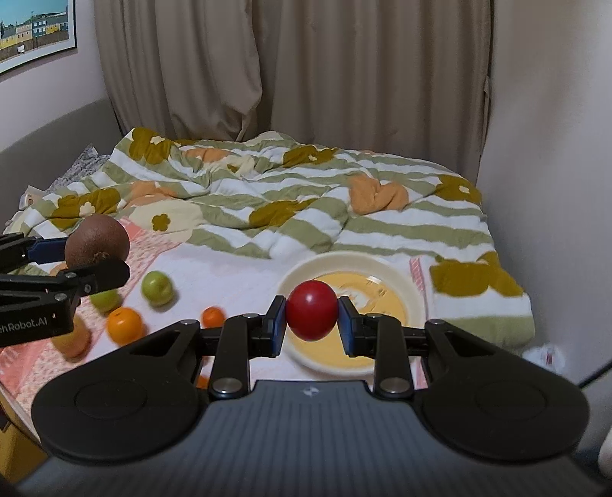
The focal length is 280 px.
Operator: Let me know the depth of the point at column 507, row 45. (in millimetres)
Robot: 749 millimetres from the camera.
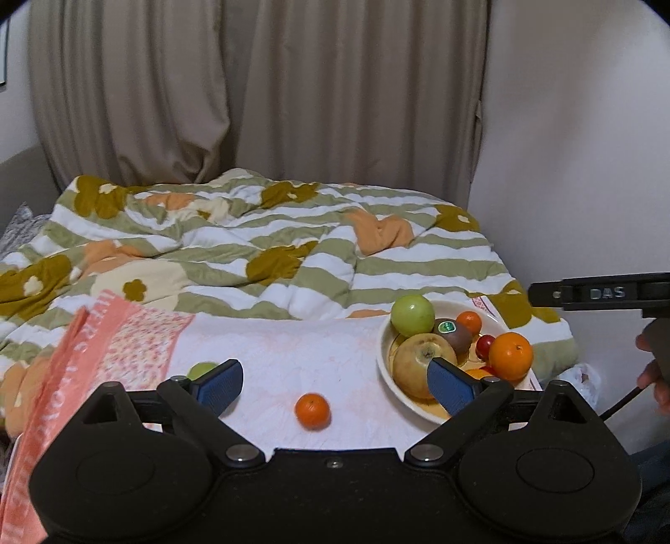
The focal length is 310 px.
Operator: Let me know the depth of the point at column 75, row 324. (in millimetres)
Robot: 342 millimetres from the camera.
